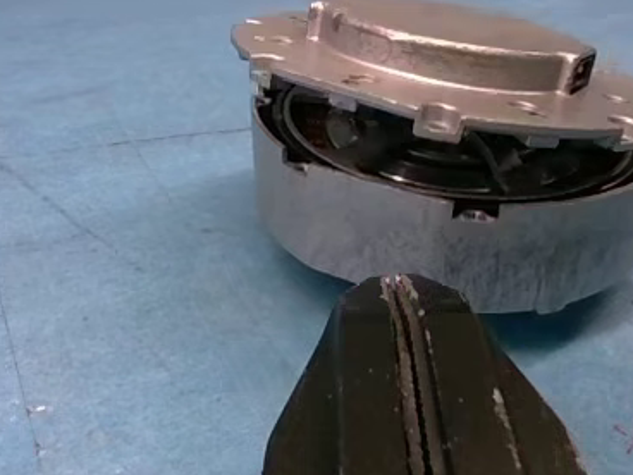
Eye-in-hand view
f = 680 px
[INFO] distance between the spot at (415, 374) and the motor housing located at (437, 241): 4.6 cm.
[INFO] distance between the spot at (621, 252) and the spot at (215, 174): 11.2 cm.
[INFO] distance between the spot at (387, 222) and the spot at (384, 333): 4.1 cm.
